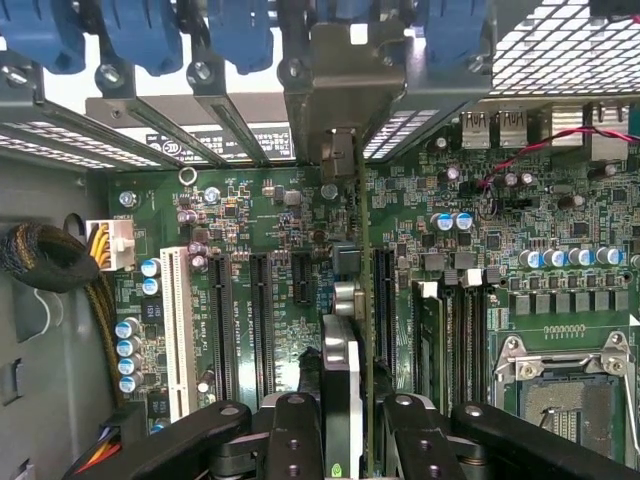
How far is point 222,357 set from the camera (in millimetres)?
198

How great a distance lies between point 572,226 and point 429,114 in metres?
0.139

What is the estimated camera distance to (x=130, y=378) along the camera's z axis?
0.623ft

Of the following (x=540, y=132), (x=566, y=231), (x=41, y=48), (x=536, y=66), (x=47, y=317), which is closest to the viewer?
(x=41, y=48)

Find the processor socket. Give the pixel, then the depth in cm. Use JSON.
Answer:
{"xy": [570, 389], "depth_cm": 20.4}

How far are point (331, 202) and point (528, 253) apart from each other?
0.333 ft

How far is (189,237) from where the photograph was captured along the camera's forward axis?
19.6cm

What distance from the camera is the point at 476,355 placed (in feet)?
0.657

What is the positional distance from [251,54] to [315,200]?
119 mm

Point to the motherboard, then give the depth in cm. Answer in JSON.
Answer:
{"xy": [249, 211], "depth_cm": 19.7}

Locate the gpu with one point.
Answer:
[345,370]

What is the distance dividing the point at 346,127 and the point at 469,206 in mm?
103

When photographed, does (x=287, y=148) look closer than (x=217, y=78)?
No

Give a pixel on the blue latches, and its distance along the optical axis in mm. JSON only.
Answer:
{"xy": [241, 30], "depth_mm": 76}

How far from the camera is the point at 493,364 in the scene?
204 mm

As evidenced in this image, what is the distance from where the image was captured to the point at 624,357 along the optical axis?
20.4cm

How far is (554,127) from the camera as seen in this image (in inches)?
6.69

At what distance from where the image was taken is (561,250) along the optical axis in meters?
0.201

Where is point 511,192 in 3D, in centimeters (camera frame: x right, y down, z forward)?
(9.7, -2.6, 19.8)

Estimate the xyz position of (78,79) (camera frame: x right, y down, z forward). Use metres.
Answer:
(-0.053, -0.037, 0.086)

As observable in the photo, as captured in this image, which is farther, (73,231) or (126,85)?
(73,231)
